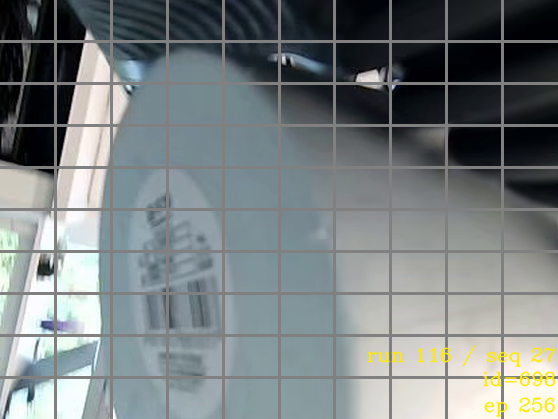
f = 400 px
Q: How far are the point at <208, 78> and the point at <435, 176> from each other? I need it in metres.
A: 0.037
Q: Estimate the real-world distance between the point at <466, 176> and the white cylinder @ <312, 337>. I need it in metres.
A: 0.035
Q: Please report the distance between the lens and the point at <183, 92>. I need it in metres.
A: 0.068
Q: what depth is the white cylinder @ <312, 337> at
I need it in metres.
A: 0.050
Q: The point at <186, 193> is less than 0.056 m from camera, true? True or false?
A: false
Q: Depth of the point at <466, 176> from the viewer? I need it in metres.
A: 0.062
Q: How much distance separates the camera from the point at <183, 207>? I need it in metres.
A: 0.070
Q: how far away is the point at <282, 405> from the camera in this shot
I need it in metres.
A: 0.055
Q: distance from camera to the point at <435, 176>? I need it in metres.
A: 0.059
